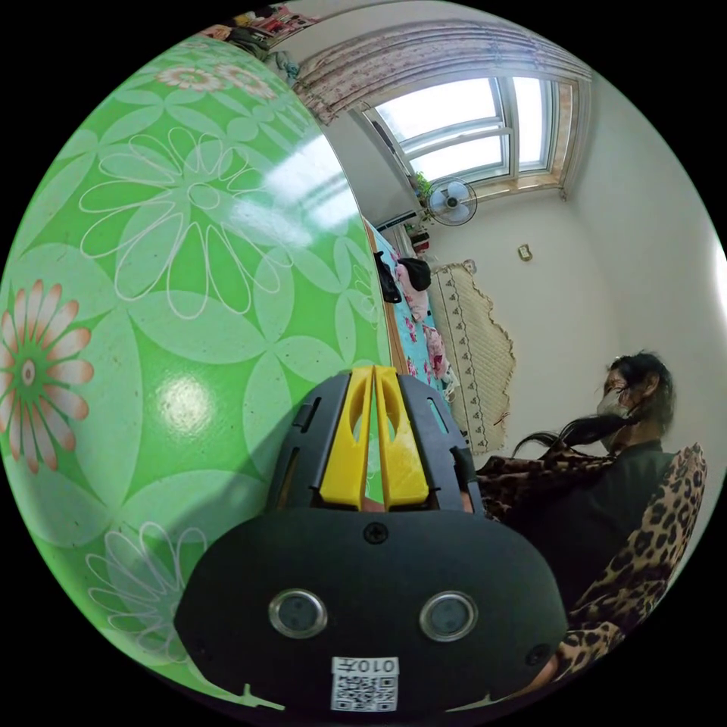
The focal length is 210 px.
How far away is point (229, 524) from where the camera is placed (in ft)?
0.348

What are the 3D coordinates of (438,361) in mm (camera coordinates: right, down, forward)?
(664, -95, 1934)

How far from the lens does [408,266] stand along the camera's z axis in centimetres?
159.8

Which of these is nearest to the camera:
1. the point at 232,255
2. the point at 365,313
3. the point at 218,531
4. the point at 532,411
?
the point at 218,531

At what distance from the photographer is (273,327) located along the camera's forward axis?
17.9 cm

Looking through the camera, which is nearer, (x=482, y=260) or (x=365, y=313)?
(x=365, y=313)

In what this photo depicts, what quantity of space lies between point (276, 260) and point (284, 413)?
6.03 inches

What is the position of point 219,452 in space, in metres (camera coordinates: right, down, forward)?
(-0.100, 0.054, 0.117)

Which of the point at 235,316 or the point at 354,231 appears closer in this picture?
the point at 235,316

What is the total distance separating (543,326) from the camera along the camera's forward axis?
188.2 centimetres

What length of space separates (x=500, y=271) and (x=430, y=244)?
3.582 feet

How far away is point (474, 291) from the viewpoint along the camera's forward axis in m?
2.294

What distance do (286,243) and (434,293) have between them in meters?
2.593

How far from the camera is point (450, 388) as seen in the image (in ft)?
7.297

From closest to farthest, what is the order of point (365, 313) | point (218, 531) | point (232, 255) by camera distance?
point (218, 531)
point (232, 255)
point (365, 313)

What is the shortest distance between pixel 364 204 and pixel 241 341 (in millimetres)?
2533

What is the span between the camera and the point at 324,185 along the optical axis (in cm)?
30.5

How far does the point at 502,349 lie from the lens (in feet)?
6.942

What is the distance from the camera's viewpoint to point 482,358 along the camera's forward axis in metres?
2.214

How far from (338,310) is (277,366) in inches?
5.15

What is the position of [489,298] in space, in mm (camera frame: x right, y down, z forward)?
(1468, -874, 2230)

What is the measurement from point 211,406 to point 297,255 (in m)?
0.189

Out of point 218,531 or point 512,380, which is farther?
point 512,380
